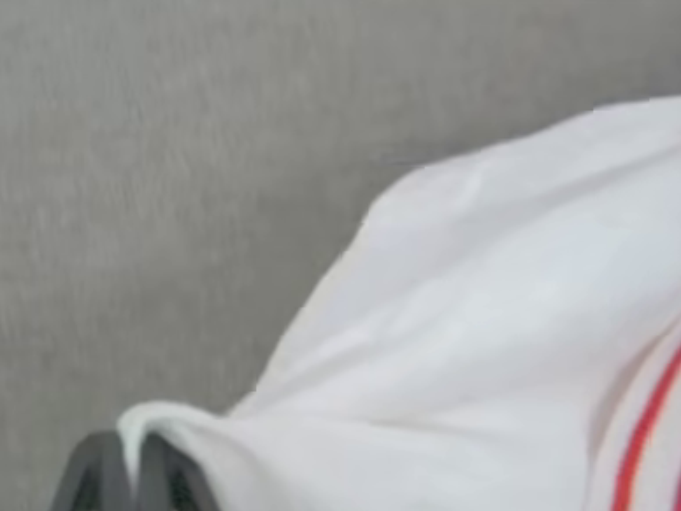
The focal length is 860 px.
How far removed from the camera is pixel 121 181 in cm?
26.2

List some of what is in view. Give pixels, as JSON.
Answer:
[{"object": "white sleeve", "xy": [478, 453]}]

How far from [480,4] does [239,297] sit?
0.131 metres

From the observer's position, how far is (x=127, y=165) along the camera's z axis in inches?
10.42

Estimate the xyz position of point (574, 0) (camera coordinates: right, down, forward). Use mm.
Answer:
(74, -83, 312)

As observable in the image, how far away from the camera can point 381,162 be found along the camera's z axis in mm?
275

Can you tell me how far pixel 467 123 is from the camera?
0.285 metres

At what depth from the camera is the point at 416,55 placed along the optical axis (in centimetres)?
29.5

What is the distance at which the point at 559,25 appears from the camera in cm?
30.7

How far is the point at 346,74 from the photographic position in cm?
28.8

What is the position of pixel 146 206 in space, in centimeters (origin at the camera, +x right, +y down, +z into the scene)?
(-5.8, -1.5, 26.0)

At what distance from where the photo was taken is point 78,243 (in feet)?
0.826
